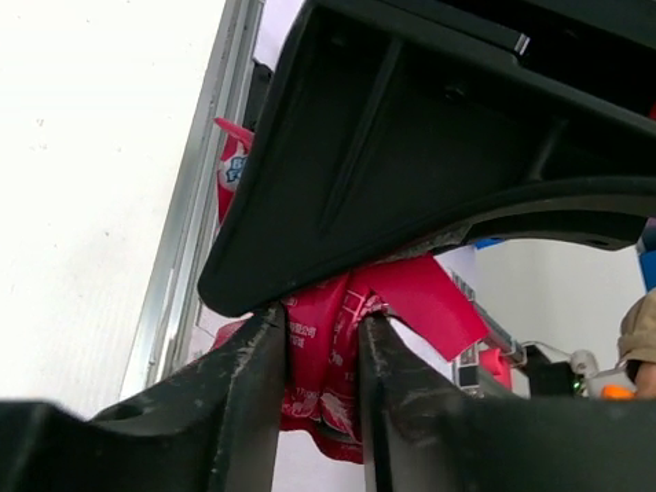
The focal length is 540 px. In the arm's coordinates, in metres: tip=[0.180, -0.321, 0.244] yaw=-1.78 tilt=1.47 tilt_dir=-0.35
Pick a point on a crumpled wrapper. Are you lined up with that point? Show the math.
Crumpled wrapper: at (323, 347)
Spot straight below the gripper: (320, 316)
Error right in the picture ≈ -0.014 m
Error up in the picture ≈ -0.015 m
Picture right, in the arm's axes = (cos(yaw), sin(yaw)) = (cos(-1.78), sin(-1.78)) = (-0.208, -0.978)
Picture up, in the arm's axes = (-sin(yaw), cos(yaw)) = (0.978, -0.208)
Move = error right · picture right + error up · picture up = -0.014 · (-0.208, -0.978) + (-0.015) · (0.978, -0.208) = (-0.012, 0.017) m
New position = tip + move = (0.180, -0.321) + (-0.012, 0.017) = (0.168, -0.304) m
Length of the move = √((-0.012)² + 0.017²) = 0.021 m
Lined up (within 0.02 m)? 0.021 ≥ 0.02, so no
